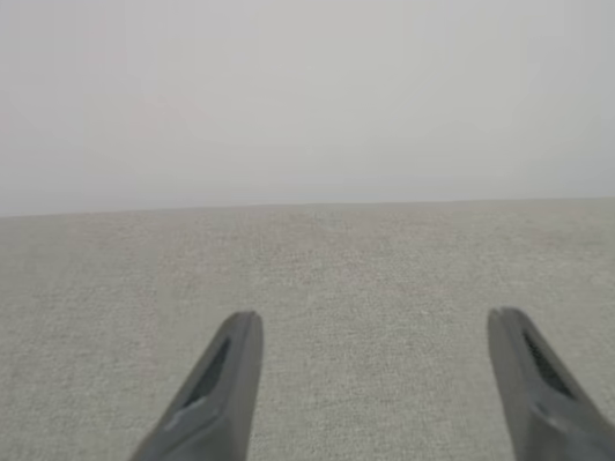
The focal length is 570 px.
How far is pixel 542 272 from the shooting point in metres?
0.344

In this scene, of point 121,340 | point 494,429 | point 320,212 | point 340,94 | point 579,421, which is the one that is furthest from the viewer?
point 340,94

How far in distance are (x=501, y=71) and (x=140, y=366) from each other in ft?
1.609

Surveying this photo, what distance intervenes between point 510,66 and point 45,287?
0.493m

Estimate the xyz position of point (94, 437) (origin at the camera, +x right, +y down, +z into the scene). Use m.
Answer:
(-0.089, 0.088, 0.249)

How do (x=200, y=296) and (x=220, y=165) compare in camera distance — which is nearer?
(x=200, y=296)

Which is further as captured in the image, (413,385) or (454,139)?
(454,139)

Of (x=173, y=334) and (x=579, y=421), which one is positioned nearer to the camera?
(x=579, y=421)

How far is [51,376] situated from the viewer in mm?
286

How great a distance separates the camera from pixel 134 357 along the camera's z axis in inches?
11.52

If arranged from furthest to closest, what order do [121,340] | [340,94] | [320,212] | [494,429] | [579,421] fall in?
[340,94], [320,212], [121,340], [494,429], [579,421]

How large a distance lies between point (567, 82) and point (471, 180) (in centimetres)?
15.3

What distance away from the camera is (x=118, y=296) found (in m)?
0.342

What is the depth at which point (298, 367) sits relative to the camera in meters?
0.276

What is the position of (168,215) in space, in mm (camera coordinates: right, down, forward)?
(-104, -11, 445)

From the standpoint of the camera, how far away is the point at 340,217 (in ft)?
1.397

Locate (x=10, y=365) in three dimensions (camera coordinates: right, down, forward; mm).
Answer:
(-145, 67, 295)

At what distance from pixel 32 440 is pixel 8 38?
429 mm

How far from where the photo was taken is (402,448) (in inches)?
9.09

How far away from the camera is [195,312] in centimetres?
32.3

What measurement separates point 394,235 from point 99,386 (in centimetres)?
21.0

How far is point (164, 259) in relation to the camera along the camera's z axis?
1.248ft

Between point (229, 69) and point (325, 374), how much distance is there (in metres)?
0.393
